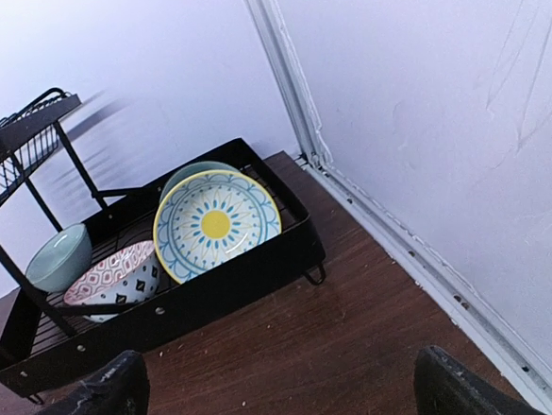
What's the distance to the point at 287,14 from the camera position? No need to be exact.
41cm.
For this image, determine the depth of the point at 214,0. No need to be exact.
43cm.
Can you tell how far the point at 269,399 is from the camera? No need to be exact.
22cm.
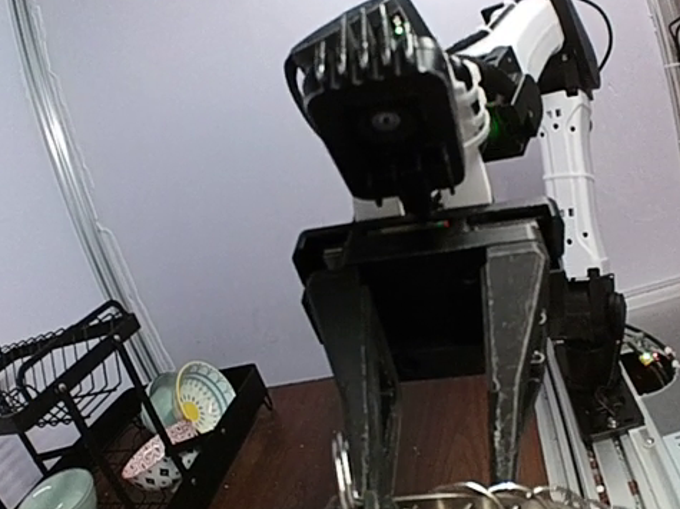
What's the distance to the point at 254,157 from the camera position? No need to be exact.
74cm.
For this image, determine the depth of the point at 307,361. No need to be exact.
83cm.
Can you tell how far the point at 390,413 is from the camera? No need to be exact.
16cm.
